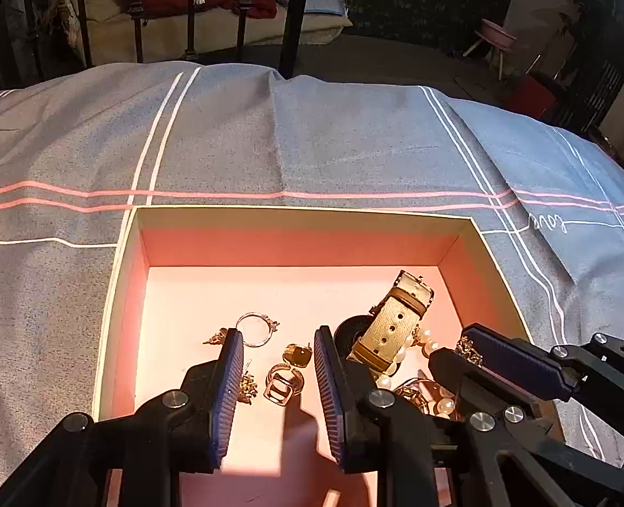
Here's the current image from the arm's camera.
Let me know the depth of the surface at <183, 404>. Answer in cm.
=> 7.5 centimetres
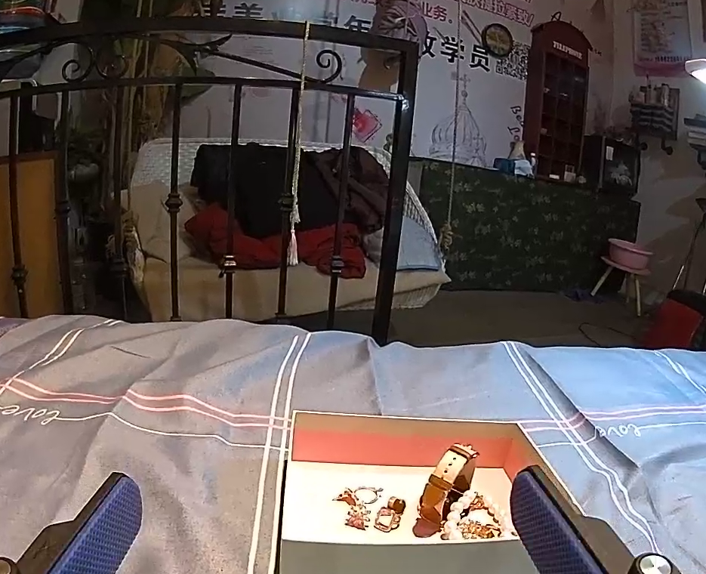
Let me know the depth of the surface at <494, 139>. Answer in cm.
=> 295.1 centimetres
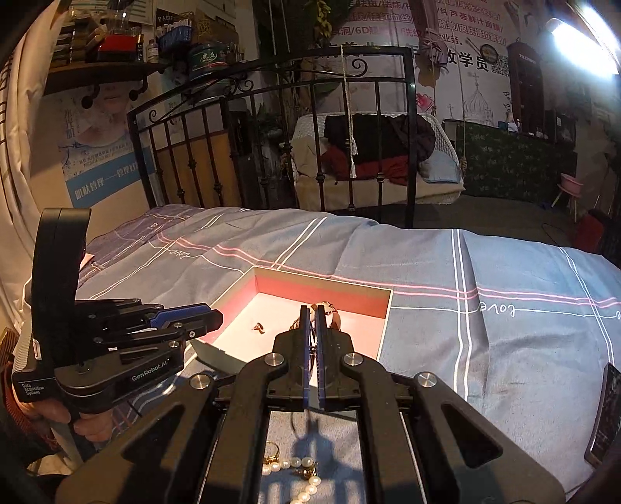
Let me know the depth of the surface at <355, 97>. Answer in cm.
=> 204.1 centimetres
